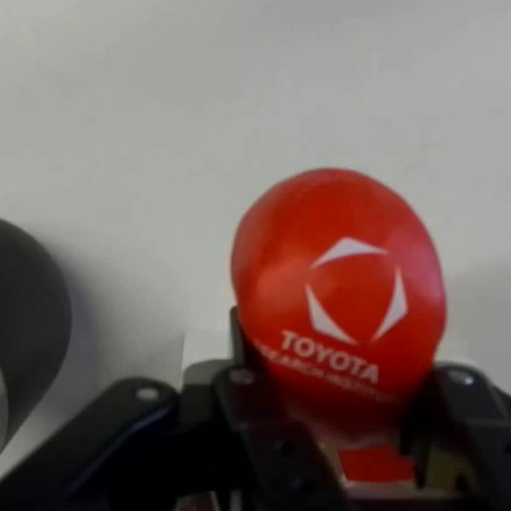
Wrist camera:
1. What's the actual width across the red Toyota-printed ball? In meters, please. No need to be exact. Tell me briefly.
The true width of the red Toyota-printed ball is 0.04 metres.
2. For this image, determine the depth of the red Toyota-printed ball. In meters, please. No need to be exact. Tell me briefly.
Seen from the camera, the red Toyota-printed ball lies at a depth of 0.13 metres.
